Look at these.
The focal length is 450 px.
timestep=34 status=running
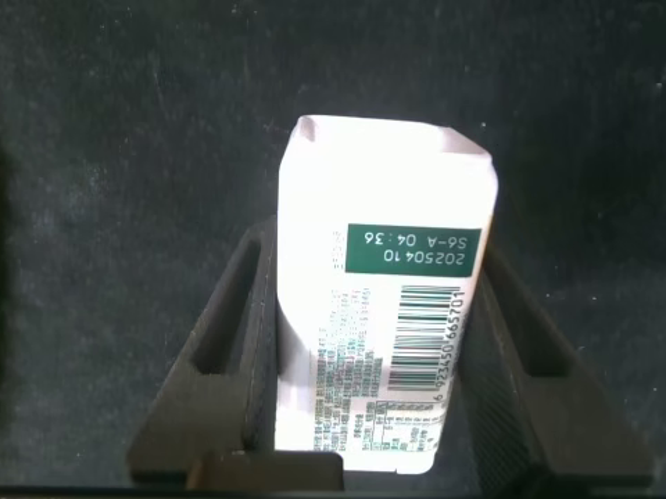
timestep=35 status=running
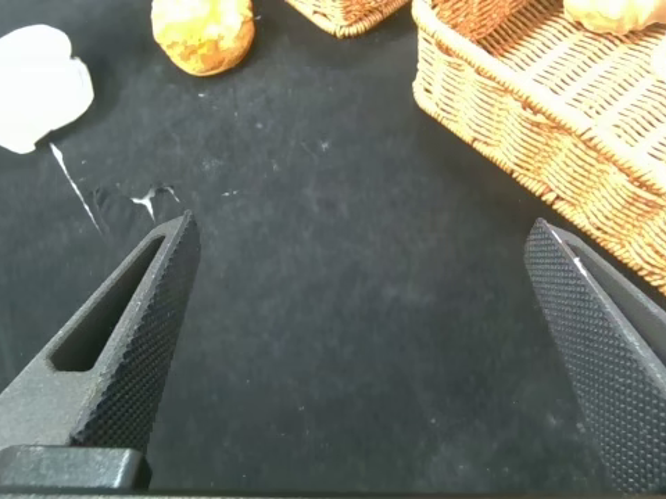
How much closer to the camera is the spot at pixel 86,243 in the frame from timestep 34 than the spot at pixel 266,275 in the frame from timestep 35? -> 6.3in.
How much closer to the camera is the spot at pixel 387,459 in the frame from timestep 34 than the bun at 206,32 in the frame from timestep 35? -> 8.3in.
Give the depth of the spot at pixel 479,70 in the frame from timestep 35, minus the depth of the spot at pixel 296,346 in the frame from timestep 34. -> 5.2in.
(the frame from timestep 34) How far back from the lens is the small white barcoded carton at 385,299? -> About 4.0in.
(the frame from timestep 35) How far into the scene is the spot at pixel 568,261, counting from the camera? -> About 3.9in.
